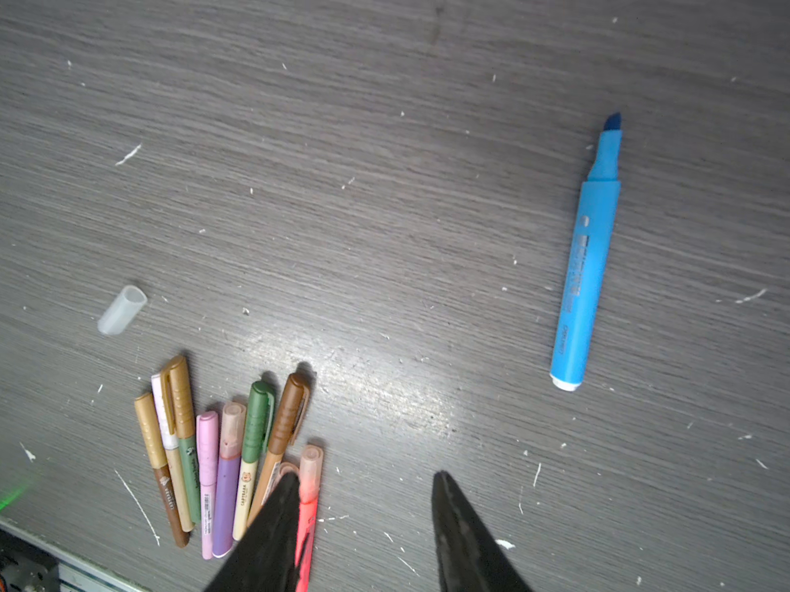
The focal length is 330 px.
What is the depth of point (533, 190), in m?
0.168
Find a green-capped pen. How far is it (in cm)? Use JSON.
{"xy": [262, 393], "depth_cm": 22.3}
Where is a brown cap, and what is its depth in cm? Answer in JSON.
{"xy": [143, 401], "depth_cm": 24.9}
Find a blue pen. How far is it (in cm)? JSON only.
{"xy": [601, 188], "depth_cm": 15.0}
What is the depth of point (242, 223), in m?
0.208
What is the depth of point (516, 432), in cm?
20.2
